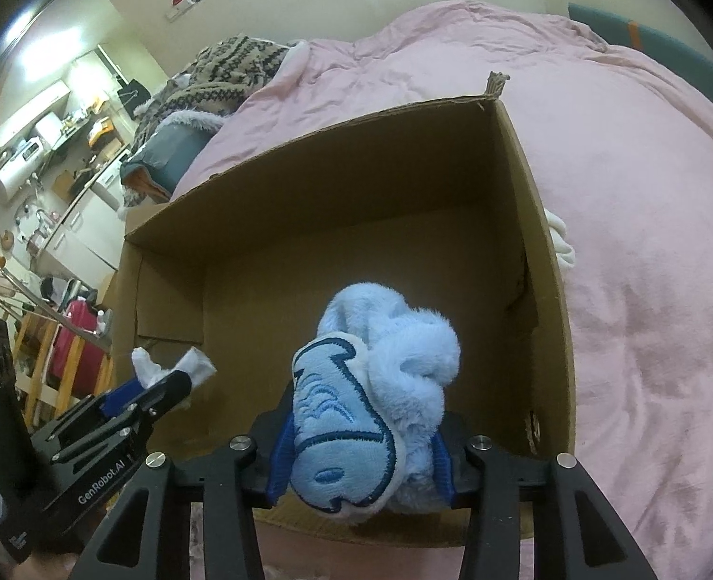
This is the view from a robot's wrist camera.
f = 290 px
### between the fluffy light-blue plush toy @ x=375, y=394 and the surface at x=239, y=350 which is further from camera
the surface at x=239, y=350

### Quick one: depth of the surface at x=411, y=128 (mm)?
around 124 mm

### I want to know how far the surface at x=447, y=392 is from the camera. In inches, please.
around 6.9 in

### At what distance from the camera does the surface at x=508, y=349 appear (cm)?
around 16.5 cm

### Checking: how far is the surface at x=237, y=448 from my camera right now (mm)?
around 70 mm

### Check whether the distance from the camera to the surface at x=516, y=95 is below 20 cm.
nope

